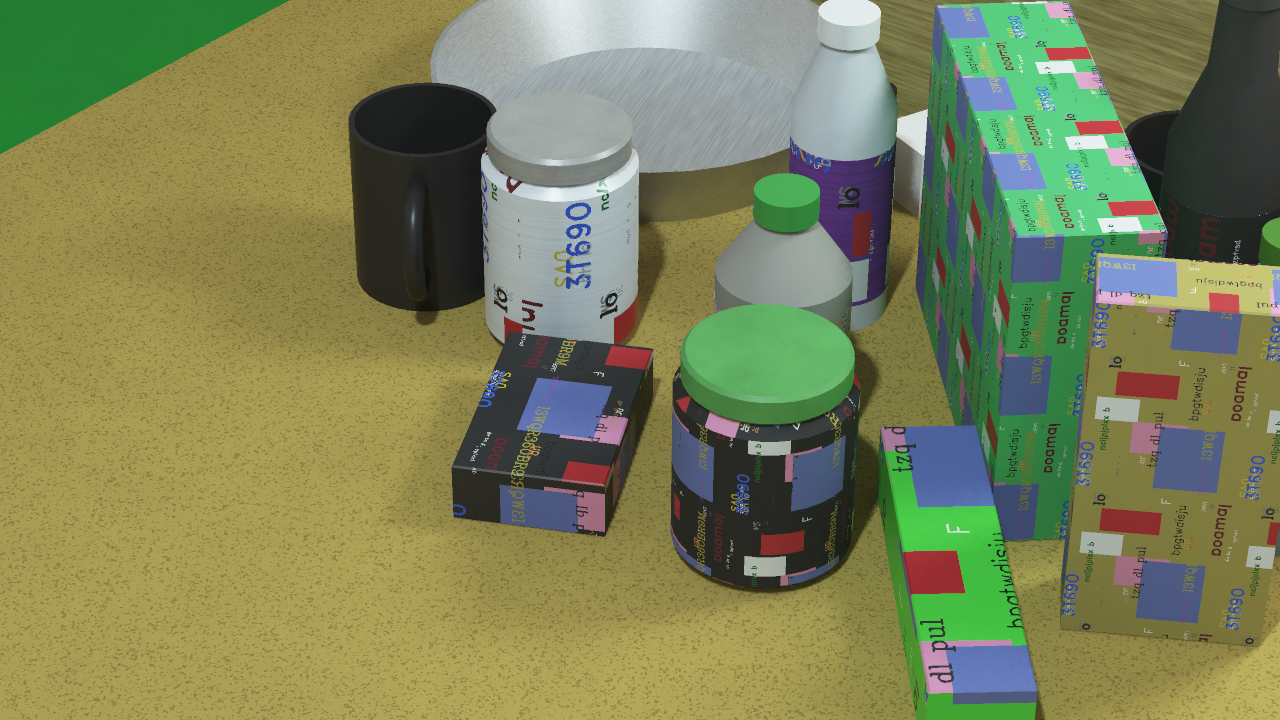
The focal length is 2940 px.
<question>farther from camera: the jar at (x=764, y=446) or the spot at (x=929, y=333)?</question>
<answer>spot at (x=929, y=333)</answer>
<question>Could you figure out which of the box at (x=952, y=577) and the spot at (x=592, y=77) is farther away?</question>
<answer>spot at (x=592, y=77)</answer>
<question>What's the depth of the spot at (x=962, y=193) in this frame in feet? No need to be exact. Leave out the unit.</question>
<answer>4</answer>
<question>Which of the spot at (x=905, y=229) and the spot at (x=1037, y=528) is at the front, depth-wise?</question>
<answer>spot at (x=1037, y=528)</answer>
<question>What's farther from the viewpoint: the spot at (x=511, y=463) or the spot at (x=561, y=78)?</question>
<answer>spot at (x=561, y=78)</answer>
